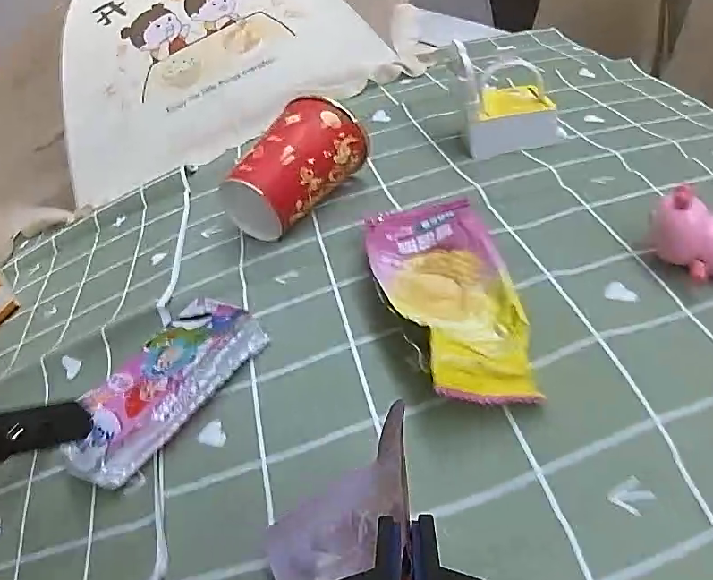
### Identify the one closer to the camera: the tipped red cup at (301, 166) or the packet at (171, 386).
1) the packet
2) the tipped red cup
1) the packet

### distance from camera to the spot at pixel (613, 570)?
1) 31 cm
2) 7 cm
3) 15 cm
3) 15 cm

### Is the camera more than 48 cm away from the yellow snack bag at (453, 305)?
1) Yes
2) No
2) No

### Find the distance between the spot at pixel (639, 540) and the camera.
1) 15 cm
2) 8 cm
1) 15 cm

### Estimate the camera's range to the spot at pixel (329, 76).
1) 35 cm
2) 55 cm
2) 55 cm

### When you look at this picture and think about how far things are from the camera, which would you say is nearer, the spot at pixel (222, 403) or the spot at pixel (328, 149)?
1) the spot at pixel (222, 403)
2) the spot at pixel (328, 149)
1) the spot at pixel (222, 403)

